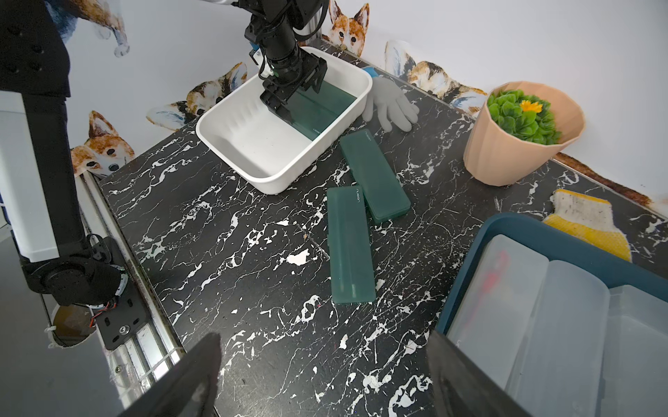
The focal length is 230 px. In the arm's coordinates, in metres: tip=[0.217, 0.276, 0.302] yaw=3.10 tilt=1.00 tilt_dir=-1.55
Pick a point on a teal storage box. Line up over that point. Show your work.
Teal storage box: at (353, 284)
Going straight down, the gripper lands at: (342, 354)
Gap right in the picture ≈ 0.019 m
Gap up in the picture ≈ 0.089 m
Picture right, in the arm's axes = (cos(yaw), sin(yaw)) = (cos(3.10), sin(3.10)) = (-0.999, 0.042)
Picture up, in the arm's axes = (-sin(yaw), cos(yaw)) = (-0.042, -0.999)
Move = gap right × picture right + gap up × picture up = 0.019 × (-0.999, 0.042) + 0.089 × (-0.042, -0.999) = (-0.023, -0.088) m
Goal = tip + move = (0.217, 0.276) + (-0.023, -0.088) = (0.194, 0.188) m
Distance to move = √((-0.023)² + (-0.088)²) = 0.091 m
Already lined up (within 0.02 m)? 0.091 ≥ 0.02, so no
